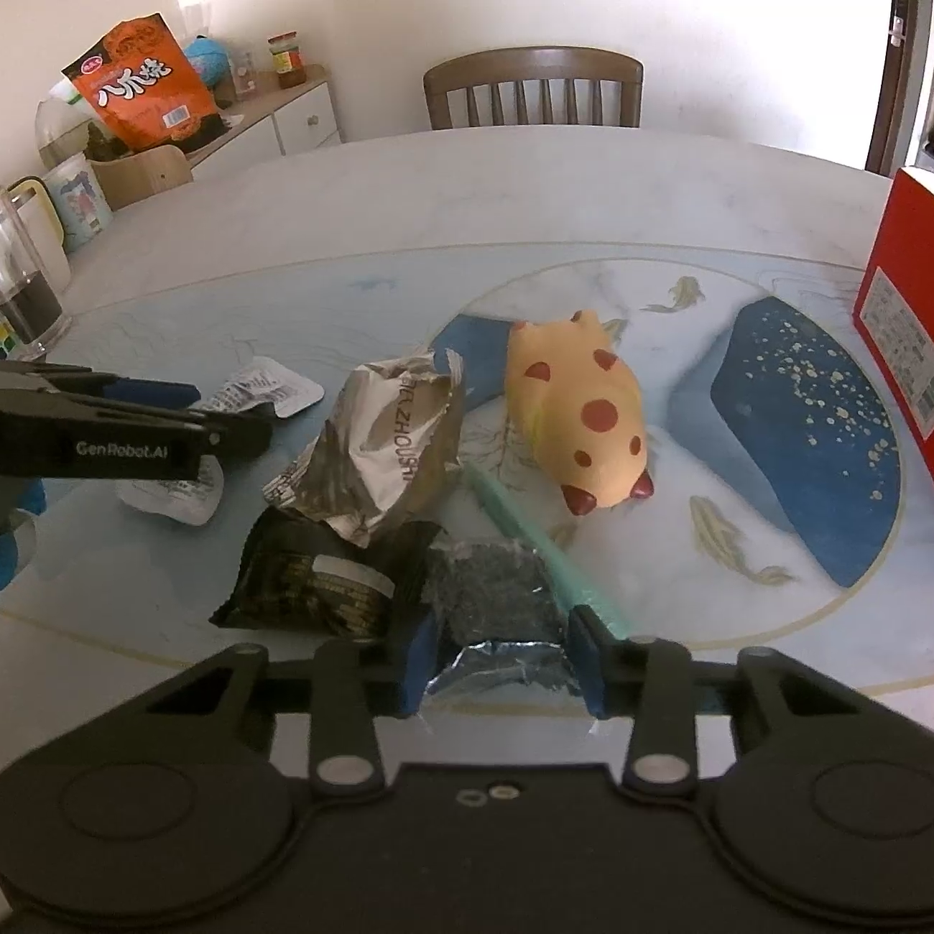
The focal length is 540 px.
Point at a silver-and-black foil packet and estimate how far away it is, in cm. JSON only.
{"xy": [496, 616], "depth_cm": 13.5}
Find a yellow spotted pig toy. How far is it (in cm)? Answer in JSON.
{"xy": [581, 424], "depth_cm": 17.4}
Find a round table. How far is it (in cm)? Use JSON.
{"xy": [517, 207], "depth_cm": 37.2}
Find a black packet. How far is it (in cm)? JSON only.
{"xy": [315, 575], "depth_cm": 16.5}
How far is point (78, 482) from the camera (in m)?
0.24
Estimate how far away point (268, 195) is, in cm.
45.8
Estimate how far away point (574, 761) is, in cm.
15.3
